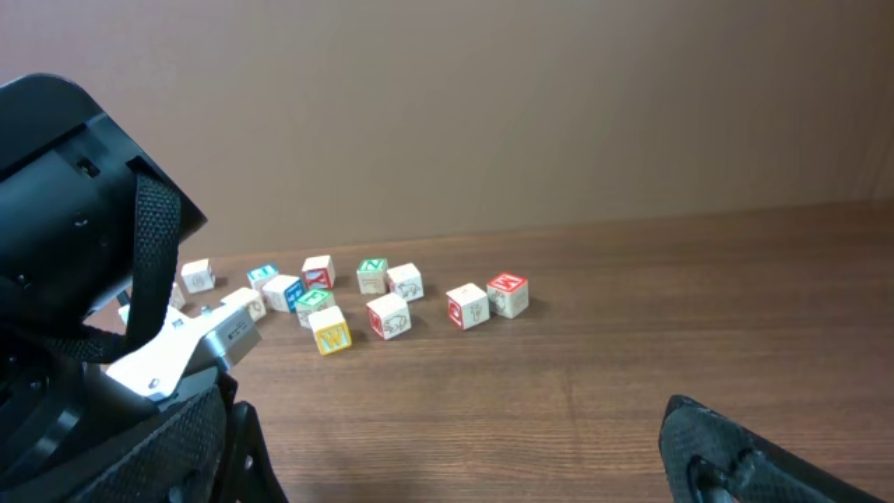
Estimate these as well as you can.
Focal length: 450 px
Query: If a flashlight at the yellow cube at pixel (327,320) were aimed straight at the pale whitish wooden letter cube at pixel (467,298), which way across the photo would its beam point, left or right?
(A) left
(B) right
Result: (B) right
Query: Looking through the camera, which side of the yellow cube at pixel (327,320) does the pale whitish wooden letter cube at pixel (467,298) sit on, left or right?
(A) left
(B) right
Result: (B) right
